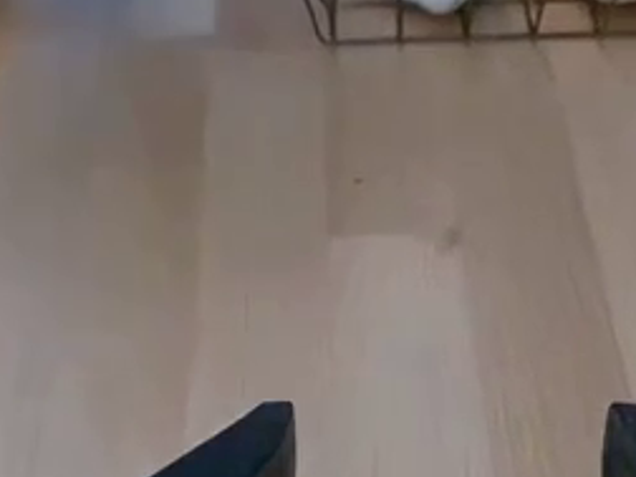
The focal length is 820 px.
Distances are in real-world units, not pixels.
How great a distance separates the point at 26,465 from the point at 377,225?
13.9 centimetres

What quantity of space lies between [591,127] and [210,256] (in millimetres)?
154

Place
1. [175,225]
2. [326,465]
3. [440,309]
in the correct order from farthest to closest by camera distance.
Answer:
1. [175,225]
2. [440,309]
3. [326,465]

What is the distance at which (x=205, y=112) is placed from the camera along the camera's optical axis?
0.336m

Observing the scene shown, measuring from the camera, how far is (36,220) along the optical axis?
31.0cm

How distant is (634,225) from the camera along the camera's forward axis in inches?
11.20

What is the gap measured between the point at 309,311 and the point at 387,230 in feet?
0.139

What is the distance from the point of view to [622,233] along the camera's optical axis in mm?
283

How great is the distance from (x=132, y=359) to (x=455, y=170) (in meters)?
0.135

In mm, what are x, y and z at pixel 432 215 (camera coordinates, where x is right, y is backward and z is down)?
(42, -296, -8)

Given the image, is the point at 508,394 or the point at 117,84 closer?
the point at 508,394

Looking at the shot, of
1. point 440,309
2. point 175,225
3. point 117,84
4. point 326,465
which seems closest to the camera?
point 326,465

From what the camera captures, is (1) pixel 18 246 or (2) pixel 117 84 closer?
(1) pixel 18 246

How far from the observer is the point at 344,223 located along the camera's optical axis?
29.7cm

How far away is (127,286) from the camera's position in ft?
0.948

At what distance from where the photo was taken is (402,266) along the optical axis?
283 mm

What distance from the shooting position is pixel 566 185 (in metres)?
0.298

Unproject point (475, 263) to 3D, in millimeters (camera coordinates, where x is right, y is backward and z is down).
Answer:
(55, -281, 9)

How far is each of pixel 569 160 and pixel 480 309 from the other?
7.5 cm

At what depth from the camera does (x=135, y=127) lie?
0.335 meters

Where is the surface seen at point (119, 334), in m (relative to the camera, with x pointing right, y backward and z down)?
(-0.065, -0.277, 0.032)

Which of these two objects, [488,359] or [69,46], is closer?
[488,359]
